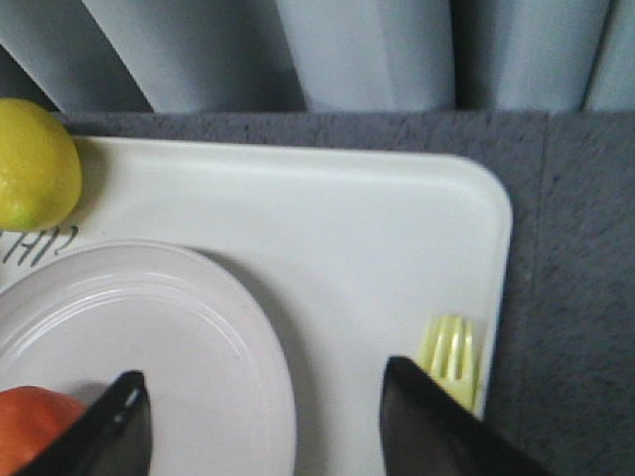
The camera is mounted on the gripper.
Input: For moving the plate at pixel [153, 308] to the orange at pixel [6, 428], state the direction in the image: up or down.
(A) down
(B) up
Output: A
Input: Does the gripper lie to the right of the orange at pixel [6, 428] in the frame?
(A) No
(B) Yes
Output: B
Input: Moving the orange at pixel [6, 428] toward the plate at pixel [153, 308]: is that a move to the left or to the right in this view?
(A) left
(B) right
Output: B
